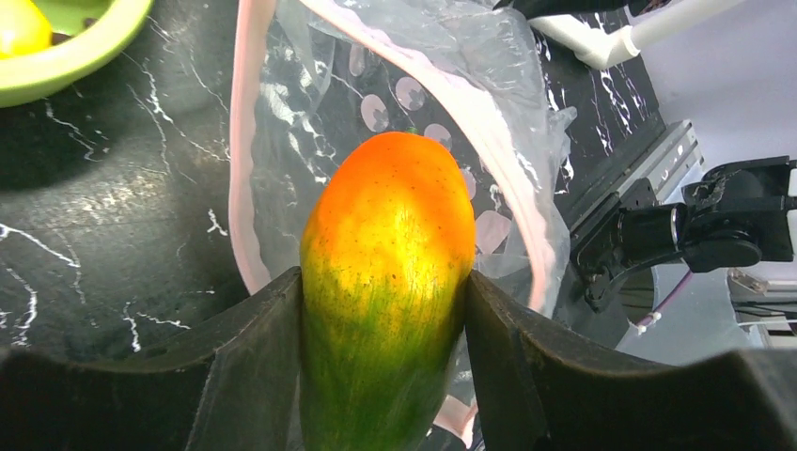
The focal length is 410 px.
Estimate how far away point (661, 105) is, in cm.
61.3
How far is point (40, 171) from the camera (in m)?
0.18
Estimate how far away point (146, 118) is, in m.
0.20
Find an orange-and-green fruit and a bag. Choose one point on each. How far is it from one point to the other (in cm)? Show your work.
Orange-and-green fruit: pixel (388, 239), depth ≈ 11.3 cm
Bag: pixel (358, 68), depth ≈ 28.3 cm
Offset across the image ≈ 11.8 cm
Depth offset = 28.3 − 11.3 = 17.0 cm
Total distance = √(offset across the image² + depth offset²) = √(11.8² + 17.0²) = 20.7 cm
